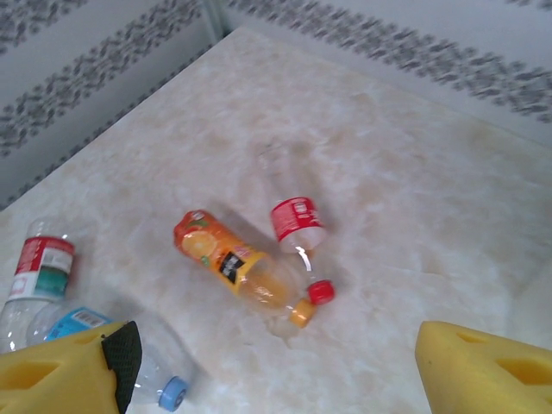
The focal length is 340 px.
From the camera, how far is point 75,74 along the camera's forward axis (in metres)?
0.623

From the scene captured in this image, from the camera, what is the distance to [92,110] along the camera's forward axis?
67.9cm

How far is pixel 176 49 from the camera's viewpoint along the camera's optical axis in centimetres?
74.6

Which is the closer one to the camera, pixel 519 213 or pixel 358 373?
pixel 358 373

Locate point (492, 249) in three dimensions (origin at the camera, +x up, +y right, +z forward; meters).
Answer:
(-0.048, 0.263, 0.410)

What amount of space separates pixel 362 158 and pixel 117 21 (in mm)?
523

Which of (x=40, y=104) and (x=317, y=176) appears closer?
(x=317, y=176)

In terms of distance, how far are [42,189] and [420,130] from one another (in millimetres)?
650

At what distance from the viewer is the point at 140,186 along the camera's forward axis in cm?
56.4

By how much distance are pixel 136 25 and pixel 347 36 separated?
40.9 centimetres

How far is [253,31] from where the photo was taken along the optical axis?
73.6 cm

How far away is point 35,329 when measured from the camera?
0.396 meters

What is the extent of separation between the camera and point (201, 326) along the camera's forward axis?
1.395 feet

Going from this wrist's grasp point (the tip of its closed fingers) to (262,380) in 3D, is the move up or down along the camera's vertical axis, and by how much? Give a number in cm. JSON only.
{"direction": "down", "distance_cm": 15.7}

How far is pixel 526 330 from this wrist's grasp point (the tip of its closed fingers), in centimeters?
33.0

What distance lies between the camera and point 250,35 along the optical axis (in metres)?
0.730

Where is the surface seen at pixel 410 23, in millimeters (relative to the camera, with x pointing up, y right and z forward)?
(268, 192, 481)

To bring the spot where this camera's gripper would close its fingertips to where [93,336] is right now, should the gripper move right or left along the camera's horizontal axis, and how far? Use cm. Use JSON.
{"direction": "left", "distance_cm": 4.5}

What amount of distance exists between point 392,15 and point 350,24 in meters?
0.079

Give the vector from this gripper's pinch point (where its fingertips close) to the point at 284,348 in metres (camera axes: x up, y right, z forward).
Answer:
(-0.125, 0.009, 0.302)

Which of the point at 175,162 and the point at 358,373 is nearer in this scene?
the point at 358,373

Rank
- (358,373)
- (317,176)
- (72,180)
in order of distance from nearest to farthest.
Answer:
(358,373)
(317,176)
(72,180)

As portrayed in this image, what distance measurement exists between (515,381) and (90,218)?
0.595 meters

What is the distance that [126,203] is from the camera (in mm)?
550

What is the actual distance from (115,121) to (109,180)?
203 mm

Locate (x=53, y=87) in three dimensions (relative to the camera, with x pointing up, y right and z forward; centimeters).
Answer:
(22.3, -40.3, 60.8)

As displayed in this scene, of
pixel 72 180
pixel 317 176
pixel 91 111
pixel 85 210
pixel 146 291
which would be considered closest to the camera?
pixel 146 291
